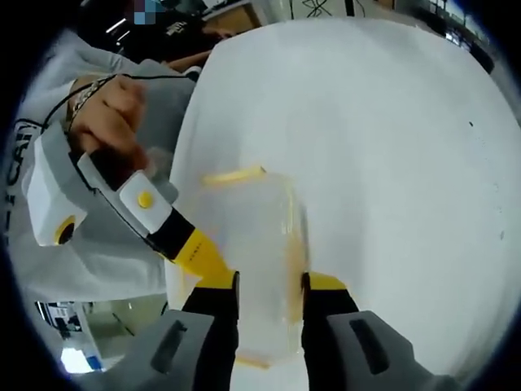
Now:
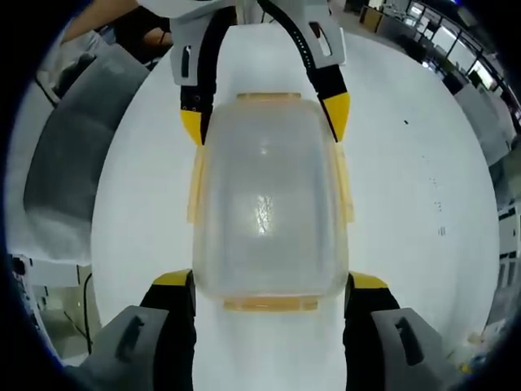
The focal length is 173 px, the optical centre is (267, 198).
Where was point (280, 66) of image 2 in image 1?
[349, 69]
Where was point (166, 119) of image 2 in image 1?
[242, 137]
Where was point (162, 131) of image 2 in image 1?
[241, 152]
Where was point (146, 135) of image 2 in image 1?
[220, 157]
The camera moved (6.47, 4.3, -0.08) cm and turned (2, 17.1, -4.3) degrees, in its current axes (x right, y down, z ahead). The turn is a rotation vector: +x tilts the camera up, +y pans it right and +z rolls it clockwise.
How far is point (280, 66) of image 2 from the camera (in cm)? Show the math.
Same point in image 1: (349, 69)
Lens distortion: too large to triangulate
Depth by eye ~ 26.3 cm
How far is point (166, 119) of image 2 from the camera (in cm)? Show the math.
Same point in image 1: (242, 137)
Lens distortion: too large to triangulate
Depth by eye ~ 23.0 cm
